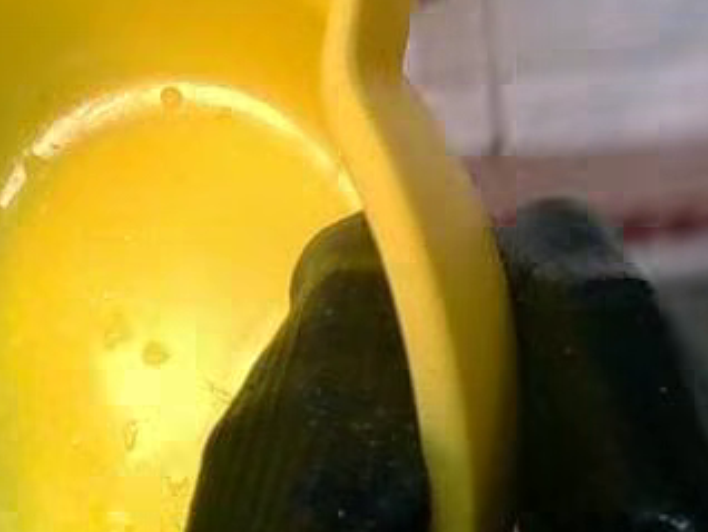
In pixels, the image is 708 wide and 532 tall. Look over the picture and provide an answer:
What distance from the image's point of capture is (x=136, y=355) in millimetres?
140

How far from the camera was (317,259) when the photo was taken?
0.077 meters

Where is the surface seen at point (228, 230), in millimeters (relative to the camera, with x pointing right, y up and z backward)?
(-19, 5, -132)

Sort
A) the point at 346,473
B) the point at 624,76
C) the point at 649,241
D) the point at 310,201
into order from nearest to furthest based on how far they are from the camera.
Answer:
the point at 346,473 → the point at 310,201 → the point at 649,241 → the point at 624,76

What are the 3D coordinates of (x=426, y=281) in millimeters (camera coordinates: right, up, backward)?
(5, -1, -61)

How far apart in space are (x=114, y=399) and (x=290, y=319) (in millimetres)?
79

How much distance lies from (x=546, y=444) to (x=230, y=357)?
7.6cm

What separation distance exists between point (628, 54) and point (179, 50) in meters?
0.297

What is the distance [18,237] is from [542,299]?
4.00 inches

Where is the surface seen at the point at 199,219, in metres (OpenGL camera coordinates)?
(-0.023, 0.007, -0.134)

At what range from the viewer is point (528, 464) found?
0.217 ft

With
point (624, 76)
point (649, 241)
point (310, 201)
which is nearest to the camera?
point (310, 201)

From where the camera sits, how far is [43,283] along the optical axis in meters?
0.144

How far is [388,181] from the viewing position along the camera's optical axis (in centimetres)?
6.2

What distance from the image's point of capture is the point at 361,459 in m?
0.058

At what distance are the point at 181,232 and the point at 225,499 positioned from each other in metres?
0.080

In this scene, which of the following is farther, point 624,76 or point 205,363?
point 624,76

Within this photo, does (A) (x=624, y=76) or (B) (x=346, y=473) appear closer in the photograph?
(B) (x=346, y=473)

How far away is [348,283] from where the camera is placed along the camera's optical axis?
0.227 feet

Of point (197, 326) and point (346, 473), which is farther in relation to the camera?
point (197, 326)

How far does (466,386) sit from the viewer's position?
0.061 metres

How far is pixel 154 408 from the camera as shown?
13.9cm
